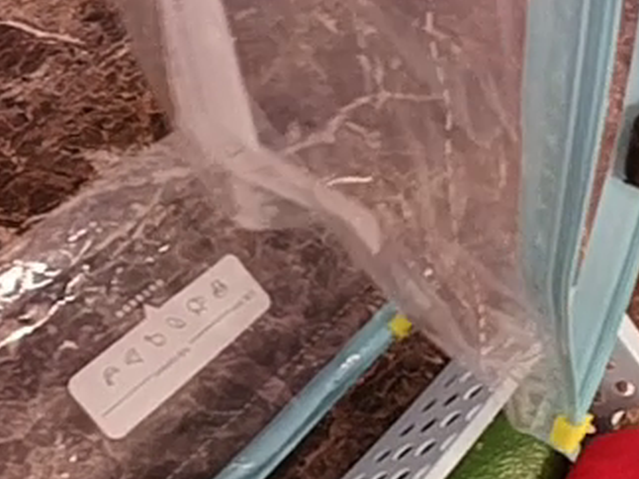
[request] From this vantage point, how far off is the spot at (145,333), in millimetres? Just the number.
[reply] 251
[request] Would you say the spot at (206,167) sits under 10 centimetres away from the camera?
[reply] No
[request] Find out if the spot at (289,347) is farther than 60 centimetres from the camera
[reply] No
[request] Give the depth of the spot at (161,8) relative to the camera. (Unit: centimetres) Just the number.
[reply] 30.1
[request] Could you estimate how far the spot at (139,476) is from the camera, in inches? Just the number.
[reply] 9.2
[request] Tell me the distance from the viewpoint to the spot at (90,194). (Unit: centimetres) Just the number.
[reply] 25.9
